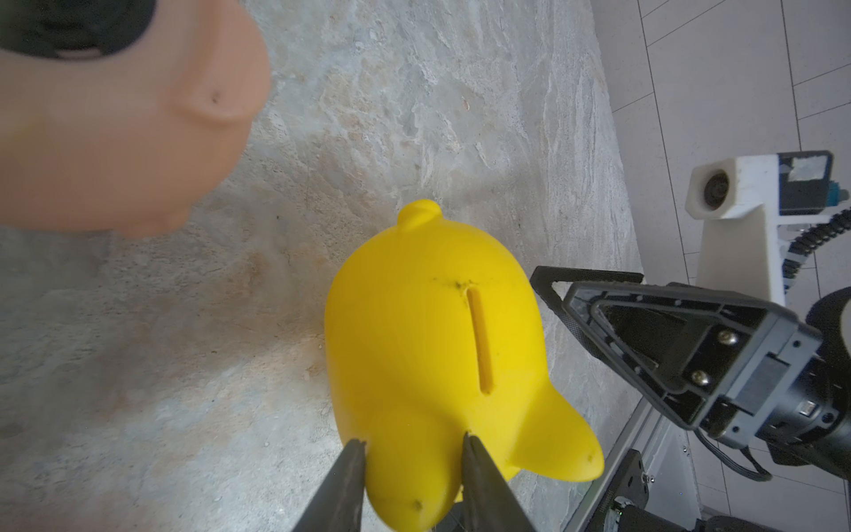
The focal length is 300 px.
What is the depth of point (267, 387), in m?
0.152
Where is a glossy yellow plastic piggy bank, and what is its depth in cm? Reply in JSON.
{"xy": [435, 331], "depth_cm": 9.2}
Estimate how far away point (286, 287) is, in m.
0.160
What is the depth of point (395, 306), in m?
0.096
